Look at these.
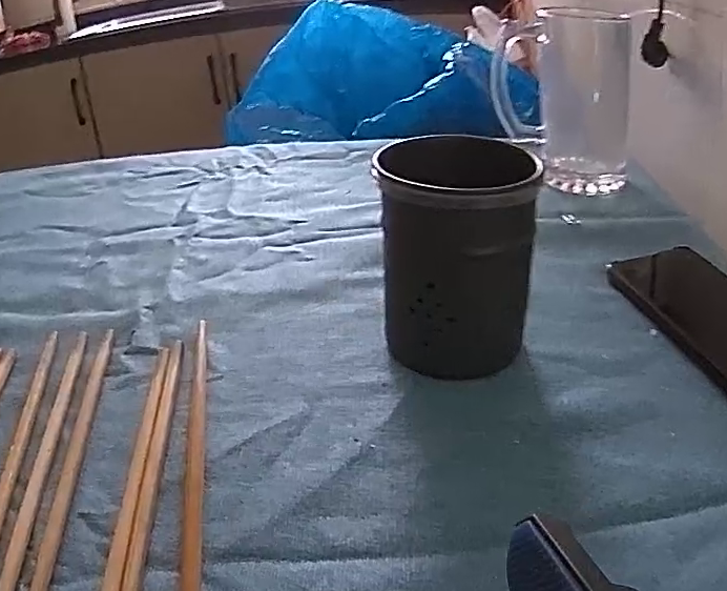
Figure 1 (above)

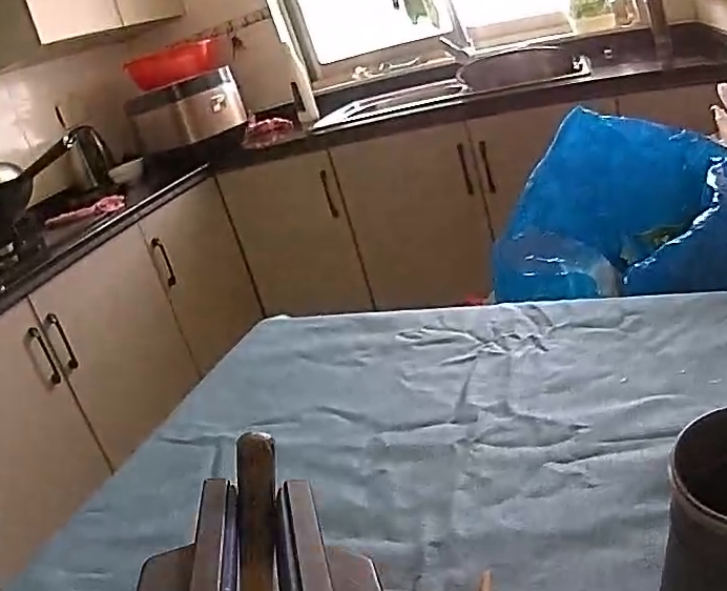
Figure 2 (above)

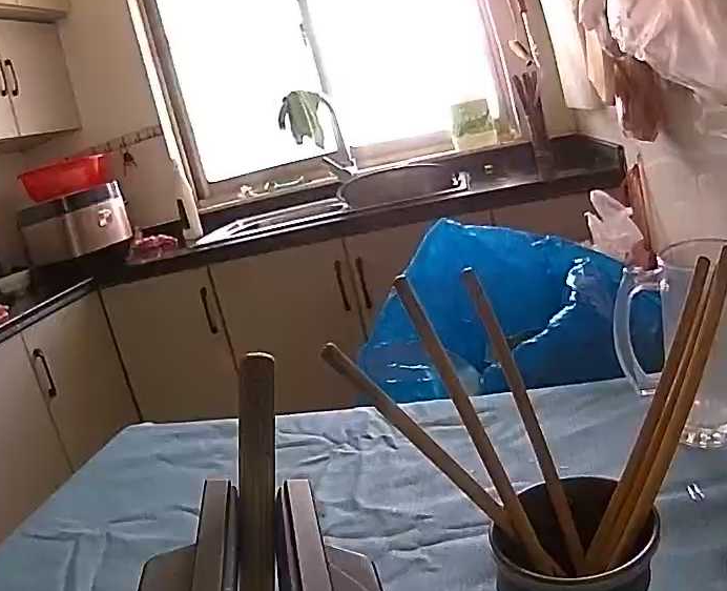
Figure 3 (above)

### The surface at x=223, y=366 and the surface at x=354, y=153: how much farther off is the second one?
Estimated 42.9 cm.

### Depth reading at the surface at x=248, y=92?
217.9 cm.

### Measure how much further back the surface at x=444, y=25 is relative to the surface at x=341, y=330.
The surface at x=444, y=25 is 34.8 cm farther back.

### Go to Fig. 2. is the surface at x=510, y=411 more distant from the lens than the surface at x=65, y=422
nope

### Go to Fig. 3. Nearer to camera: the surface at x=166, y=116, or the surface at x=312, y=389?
The surface at x=312, y=389 sits closer.

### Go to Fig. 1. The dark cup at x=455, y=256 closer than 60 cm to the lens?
yep

